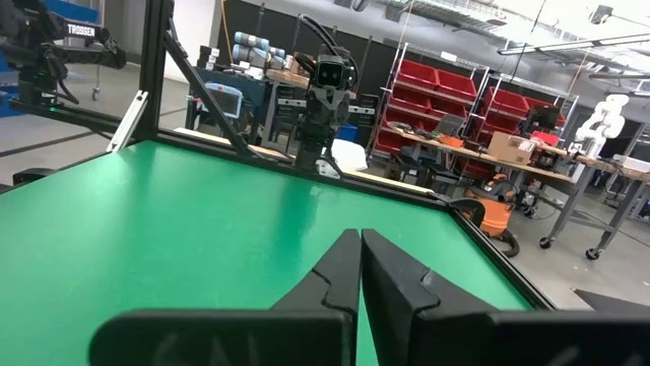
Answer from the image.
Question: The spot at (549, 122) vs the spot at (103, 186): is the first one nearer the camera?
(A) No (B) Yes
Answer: A

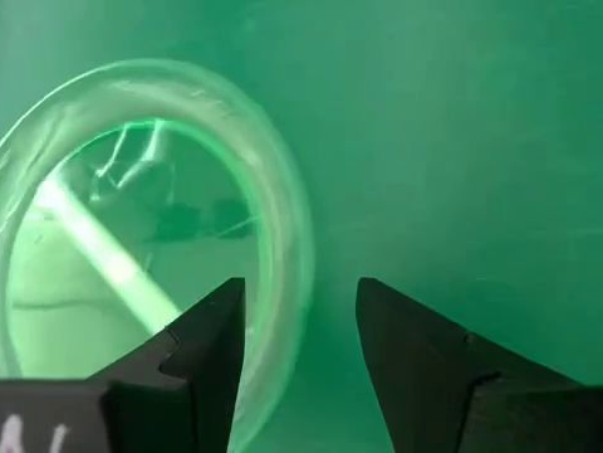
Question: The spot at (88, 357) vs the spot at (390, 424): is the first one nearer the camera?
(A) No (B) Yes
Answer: A

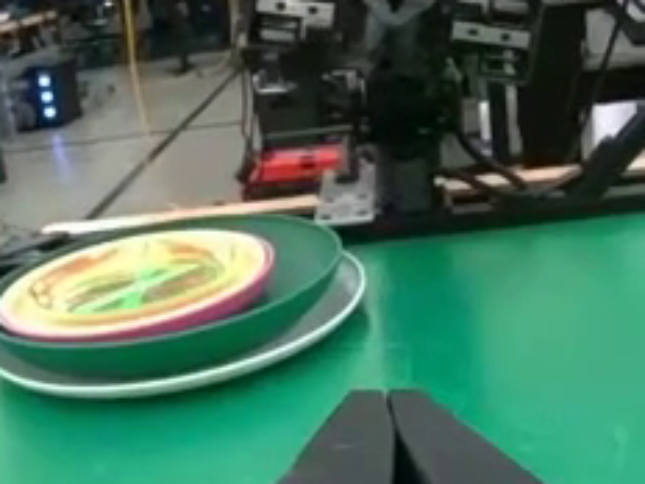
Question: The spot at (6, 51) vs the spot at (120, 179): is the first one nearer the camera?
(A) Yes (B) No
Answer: B

